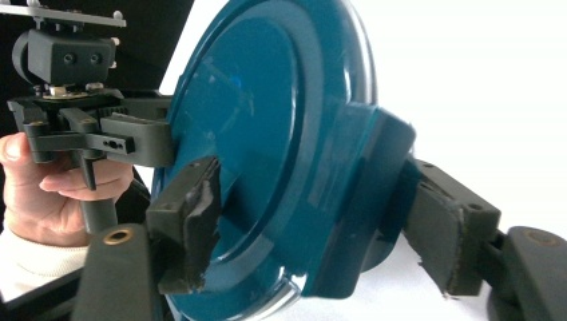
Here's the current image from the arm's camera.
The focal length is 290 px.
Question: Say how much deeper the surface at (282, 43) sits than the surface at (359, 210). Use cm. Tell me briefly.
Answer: Close to 3.2 centimetres.

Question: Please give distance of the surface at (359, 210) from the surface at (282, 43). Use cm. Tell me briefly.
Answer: roughly 6.5 centimetres

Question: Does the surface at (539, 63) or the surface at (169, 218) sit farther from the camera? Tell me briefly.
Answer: The surface at (539, 63).

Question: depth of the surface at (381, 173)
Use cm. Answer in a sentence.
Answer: I'd say 7.0 centimetres.

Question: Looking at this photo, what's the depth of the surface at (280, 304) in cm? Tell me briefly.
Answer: Maybe 8.3 centimetres.

